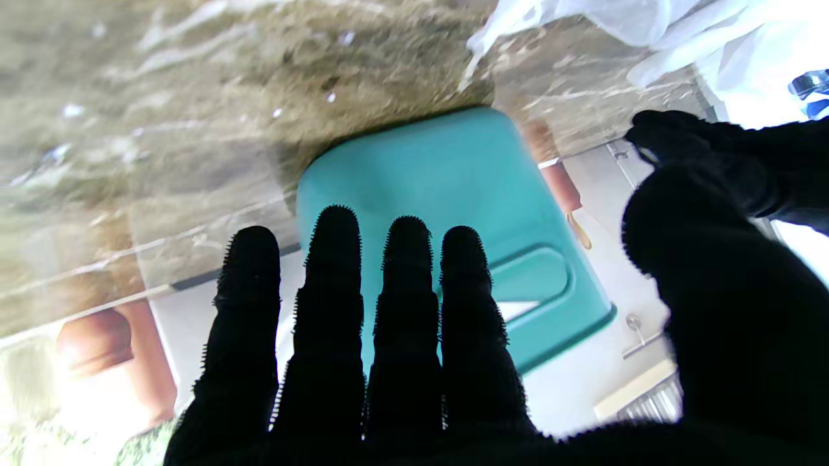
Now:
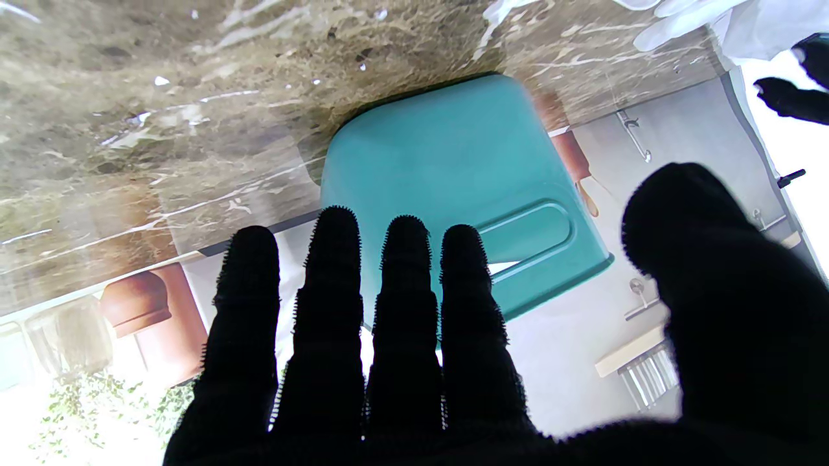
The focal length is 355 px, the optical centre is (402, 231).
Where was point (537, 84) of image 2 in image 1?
[527, 117]
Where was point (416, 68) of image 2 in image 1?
[394, 99]
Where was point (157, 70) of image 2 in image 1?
[63, 98]
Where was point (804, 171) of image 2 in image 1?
hidden
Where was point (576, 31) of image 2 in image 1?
[568, 63]
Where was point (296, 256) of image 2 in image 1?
hidden
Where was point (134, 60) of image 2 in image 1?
[27, 86]
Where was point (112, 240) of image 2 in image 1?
[59, 280]
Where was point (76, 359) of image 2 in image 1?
[24, 407]
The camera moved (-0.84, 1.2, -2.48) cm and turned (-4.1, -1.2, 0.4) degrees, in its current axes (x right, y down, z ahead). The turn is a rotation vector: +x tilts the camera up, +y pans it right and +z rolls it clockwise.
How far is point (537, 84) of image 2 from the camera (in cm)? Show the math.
Match in image 1: (527, 117)
Lens distortion: small
With the camera's turn undone = (527, 117) rotated by (4.1, 1.2, -0.4) degrees = (538, 86)
Parallax in y = 86 - 84 = 2 px, too small to triangulate
Depth ≈ 31.2 cm
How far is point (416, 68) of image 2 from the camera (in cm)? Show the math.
Match in image 1: (394, 99)
Lens distortion: small
With the camera's turn undone = (394, 99) rotated by (4.1, 1.2, -0.4) degrees = (400, 69)
Parallax in x = 400 - 416 = -16 px
Pixels from centre = 400 - 402 = -2 px
Depth = (focal length · move right - pixels from centre · move ahead) / parallax = (355 · (-0.84) - (-2) · (-2.48)) / (-16) = (-298.2 - 4.96) / (-16) = -303.16 / (-16) = 18.9 cm
